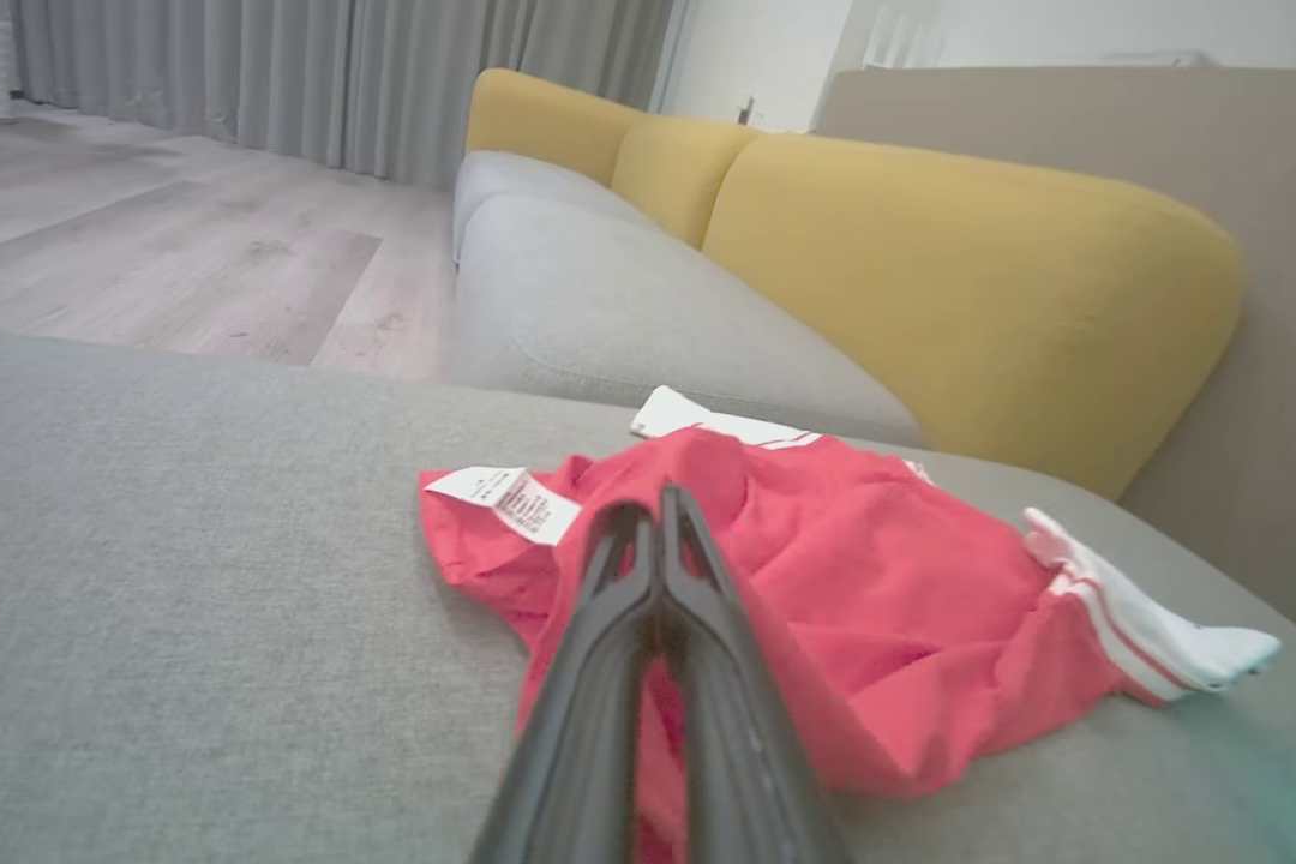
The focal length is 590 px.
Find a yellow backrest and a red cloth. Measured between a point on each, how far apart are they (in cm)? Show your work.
Yellow backrest: at (1023, 289), depth ≈ 70.7 cm
Red cloth: at (937, 661), depth ≈ 21.1 cm
Difference across the image ≈ 44.6 cm
Depth difference = 70.7 - 21.1 = 49.6 cm
Distance = √(difference across the image² + depth difference²) = √(44.6² + 49.6²) = 66.7 cm
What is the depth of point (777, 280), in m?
1.237
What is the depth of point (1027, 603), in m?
0.265
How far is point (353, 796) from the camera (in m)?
0.150
